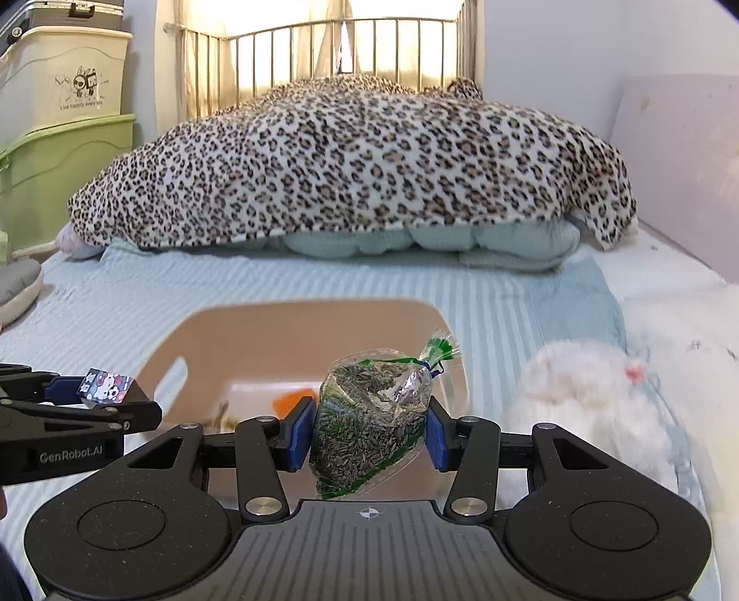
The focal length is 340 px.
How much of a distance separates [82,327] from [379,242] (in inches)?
26.58

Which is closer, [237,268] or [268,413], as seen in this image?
[268,413]

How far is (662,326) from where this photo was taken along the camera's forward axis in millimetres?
408

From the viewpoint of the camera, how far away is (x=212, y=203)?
2.457ft

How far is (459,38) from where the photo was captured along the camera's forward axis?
124.8cm

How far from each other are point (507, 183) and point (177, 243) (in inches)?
31.09

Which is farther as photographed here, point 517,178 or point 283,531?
point 517,178

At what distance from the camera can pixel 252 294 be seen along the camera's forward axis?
0.65 meters

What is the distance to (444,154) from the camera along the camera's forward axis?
632 mm

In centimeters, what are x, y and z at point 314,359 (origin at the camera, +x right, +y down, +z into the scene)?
(-6.7, 7.3, 42.3)

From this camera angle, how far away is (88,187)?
0.80m

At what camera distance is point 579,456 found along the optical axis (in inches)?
2.83

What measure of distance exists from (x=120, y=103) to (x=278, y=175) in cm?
123.3

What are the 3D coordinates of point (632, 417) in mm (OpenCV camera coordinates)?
(195, 82, 192)

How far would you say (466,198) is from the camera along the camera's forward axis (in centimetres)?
65.0

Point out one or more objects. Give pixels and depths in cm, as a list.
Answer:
- white fluffy plush [585, 383]: 26.7 cm
- box [107, 386]: 16.7 cm

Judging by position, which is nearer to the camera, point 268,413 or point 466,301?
point 268,413

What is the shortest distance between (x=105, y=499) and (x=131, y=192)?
1.01 metres
